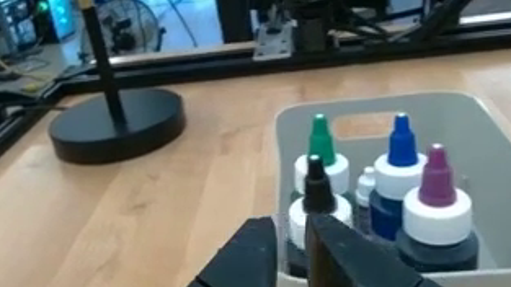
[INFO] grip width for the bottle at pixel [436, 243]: 2.7 centimeters
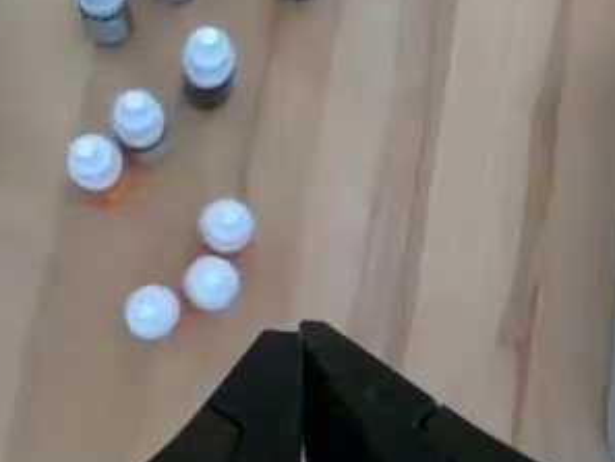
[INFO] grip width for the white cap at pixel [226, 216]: 1.8 centimeters
